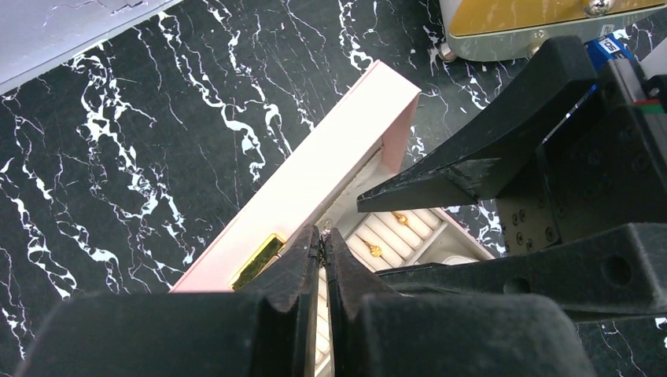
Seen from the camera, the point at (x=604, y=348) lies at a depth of 40.0 centimetres.
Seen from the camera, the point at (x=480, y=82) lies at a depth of 41.7 centimetres.
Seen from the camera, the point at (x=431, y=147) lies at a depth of 41.2 centimetres.
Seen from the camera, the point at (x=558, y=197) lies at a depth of 13.7 centimetres.
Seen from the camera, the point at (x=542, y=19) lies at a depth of 30.7 centimetres.
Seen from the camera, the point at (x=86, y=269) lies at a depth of 39.8 centimetres.
